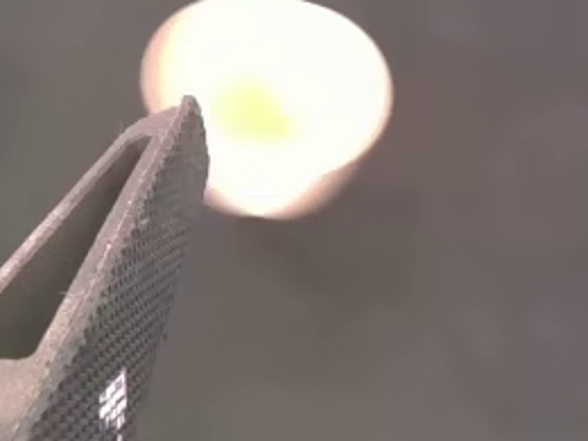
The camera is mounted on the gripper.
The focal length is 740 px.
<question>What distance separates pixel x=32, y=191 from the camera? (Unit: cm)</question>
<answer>38.1 centimeters</answer>
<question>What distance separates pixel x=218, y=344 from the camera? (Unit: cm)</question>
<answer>36.6 centimeters</answer>
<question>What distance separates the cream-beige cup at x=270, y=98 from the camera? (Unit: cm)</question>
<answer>32.5 centimeters</answer>
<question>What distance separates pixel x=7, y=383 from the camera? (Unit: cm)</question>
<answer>8.2 centimeters</answer>
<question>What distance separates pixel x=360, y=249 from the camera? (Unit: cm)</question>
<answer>38.6 centimeters</answer>
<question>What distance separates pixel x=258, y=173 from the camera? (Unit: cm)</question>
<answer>30.4 centimeters</answer>
